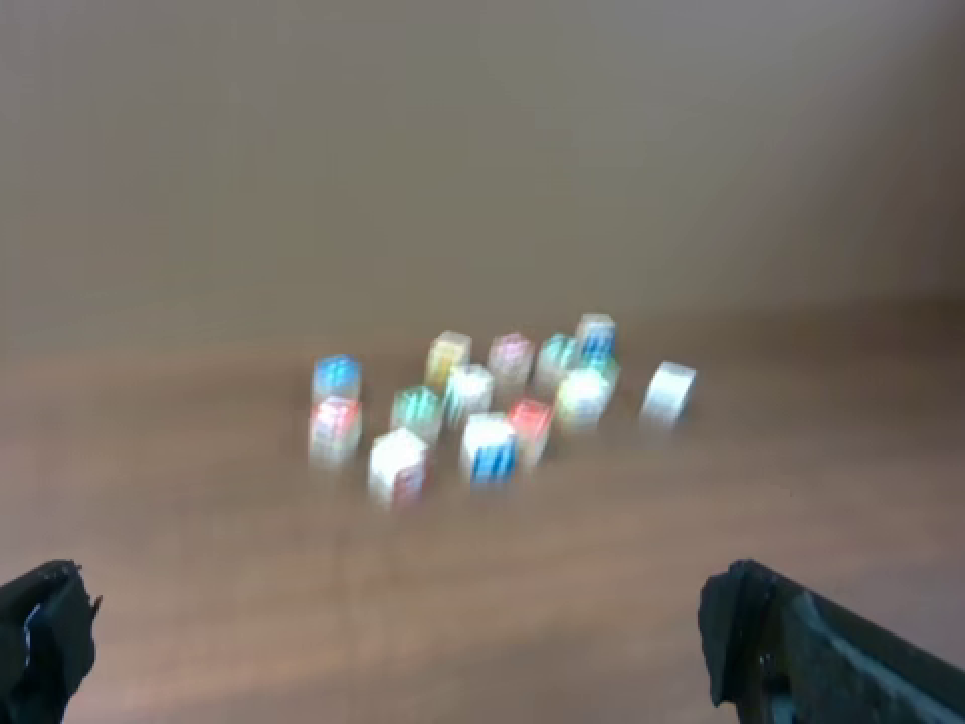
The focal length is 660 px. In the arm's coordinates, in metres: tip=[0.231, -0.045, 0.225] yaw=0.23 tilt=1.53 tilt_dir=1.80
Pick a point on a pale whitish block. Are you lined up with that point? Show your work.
Pale whitish block: at (399, 453)
Where the gripper would land if lowered straight down: below the image
Offset right in the image ≈ 0.004 m
Offset up in the image ≈ 0.308 m
Image right, in the arm's axes = (cos(yaw), sin(yaw)) = (cos(0.23), sin(0.23)) = (0.974, 0.228)
Image up, in the arm's axes = (-sin(yaw), cos(yaw)) = (-0.228, 0.974)
Move = offset right × image right + offset up × image up = 0.004 × (0.974, 0.228) + 0.308 × (-0.228, 0.974) = (-0.066, 0.301) m
New position = tip + move = (0.231, -0.045) + (-0.066, 0.301) = (0.165, 0.256) m
Length of the move = √((-0.066)² + 0.301²) = 0.308 m
Lined up (within 0.02 m)? 0.308 ≥ 0.02, so no
